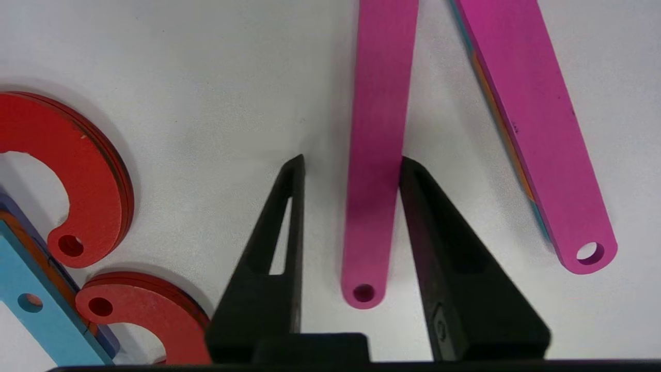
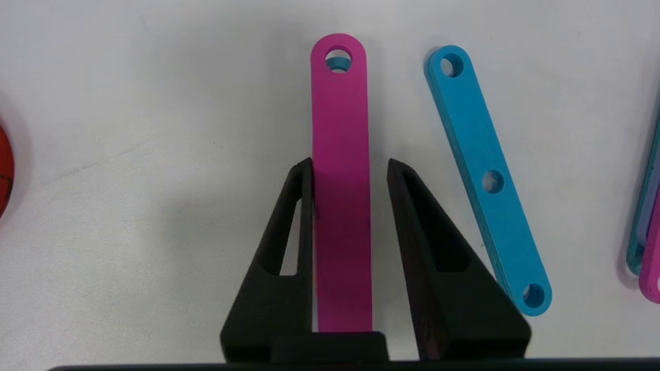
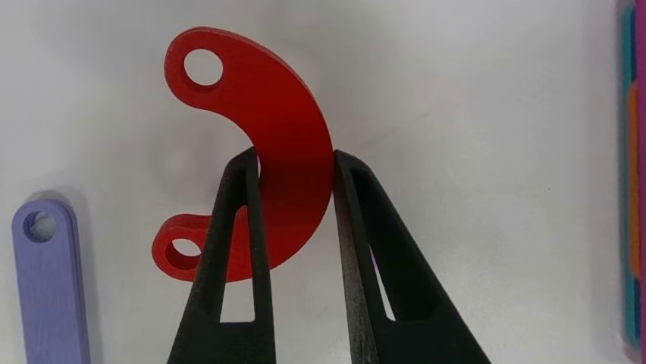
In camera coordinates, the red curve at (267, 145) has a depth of 123 millimeters.
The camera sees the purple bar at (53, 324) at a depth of 146 millimeters.
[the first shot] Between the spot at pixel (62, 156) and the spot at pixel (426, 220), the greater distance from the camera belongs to the spot at pixel (62, 156).
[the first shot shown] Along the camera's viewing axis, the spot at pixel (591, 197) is 118 millimeters out.
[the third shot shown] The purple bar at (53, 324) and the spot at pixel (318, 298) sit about 86 millimeters from each other.
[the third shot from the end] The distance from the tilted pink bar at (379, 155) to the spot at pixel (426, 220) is 31 millimeters.
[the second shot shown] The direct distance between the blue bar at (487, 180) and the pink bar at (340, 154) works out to 69 millimeters.
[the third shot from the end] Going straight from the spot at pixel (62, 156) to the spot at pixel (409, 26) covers 126 millimeters.
